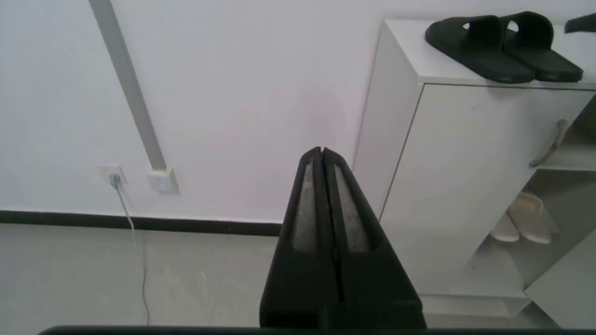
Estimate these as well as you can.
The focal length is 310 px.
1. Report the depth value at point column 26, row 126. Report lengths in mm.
747 mm.
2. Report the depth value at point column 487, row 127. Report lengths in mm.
416 mm.
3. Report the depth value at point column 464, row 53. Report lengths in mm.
398 mm.
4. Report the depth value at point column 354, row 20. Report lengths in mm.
565 mm.
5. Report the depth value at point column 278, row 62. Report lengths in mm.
622 mm.
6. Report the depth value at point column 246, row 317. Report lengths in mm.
832 mm.
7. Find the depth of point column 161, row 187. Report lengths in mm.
837 mm.
